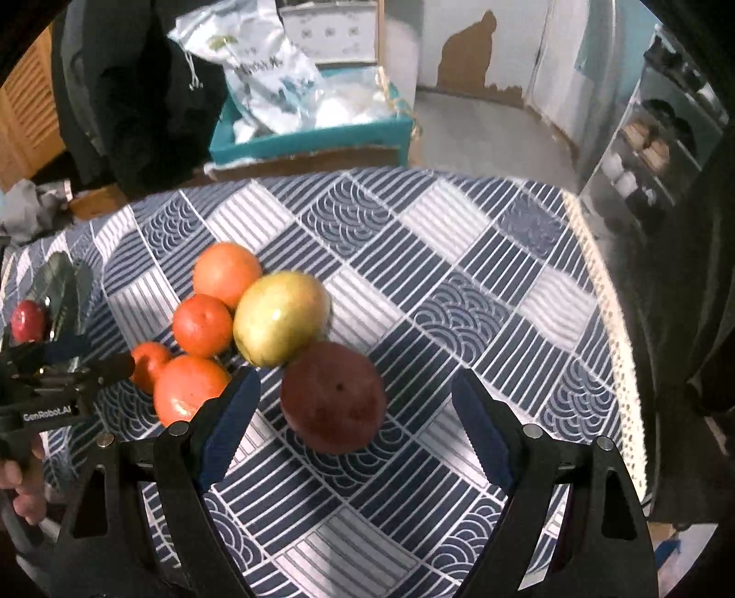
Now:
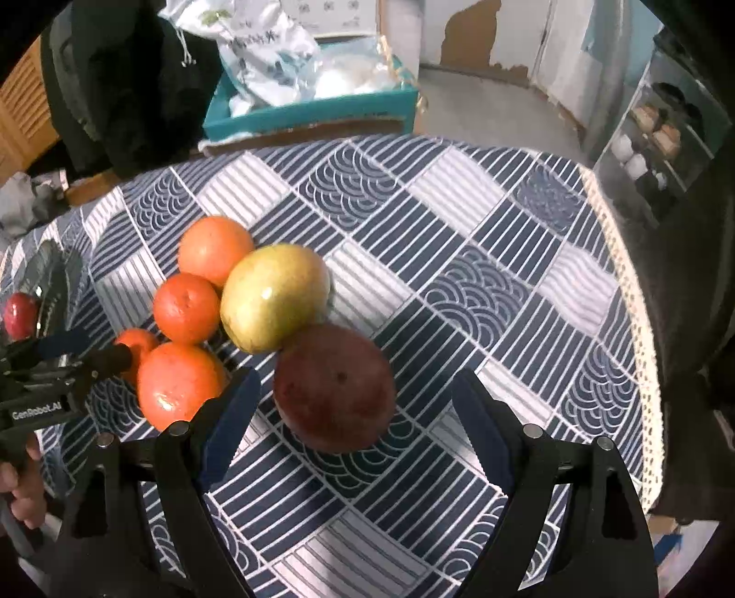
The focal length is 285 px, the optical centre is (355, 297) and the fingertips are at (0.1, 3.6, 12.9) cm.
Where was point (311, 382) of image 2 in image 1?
[313, 391]
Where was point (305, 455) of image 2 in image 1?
[306, 457]
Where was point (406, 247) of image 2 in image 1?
[397, 273]
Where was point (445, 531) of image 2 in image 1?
[433, 528]
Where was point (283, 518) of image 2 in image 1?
[285, 515]
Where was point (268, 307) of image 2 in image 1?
[277, 326]
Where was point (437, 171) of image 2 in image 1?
[427, 202]
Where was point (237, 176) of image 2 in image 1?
[244, 204]
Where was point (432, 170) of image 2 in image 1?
[423, 201]
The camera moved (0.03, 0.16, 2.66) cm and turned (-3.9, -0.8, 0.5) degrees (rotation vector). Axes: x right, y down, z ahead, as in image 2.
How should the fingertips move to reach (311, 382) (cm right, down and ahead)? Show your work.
Match in image 1: (313, 391)
Lens distortion: too large to triangulate
Estimated depth ≈ 13.2 cm
Right of the camera ≈ -2.1 cm
Down from the camera ≈ 4.1 cm
From the fingertips = (right, down, depth) − fingertips = (-2.1, 4.1, 13.2) − (0.1, 3.6, 12.9) = (-2.2, 0.5, 0.3) cm
Between the fingers? maybe
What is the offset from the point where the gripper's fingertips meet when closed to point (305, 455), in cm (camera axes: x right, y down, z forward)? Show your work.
Match in image 1: (306, 457)
Lens distortion: too large to triangulate
Estimated depth ≈ 16.6 cm
Right of the camera ≈ -3.3 cm
Down from the camera ≈ 10.4 cm
From the fingertips = (right, down, depth) − fingertips = (-3.3, 10.4, 16.6) − (0.1, 3.6, 12.9) = (-3.4, 6.8, 3.7) cm
Between the fingers? no
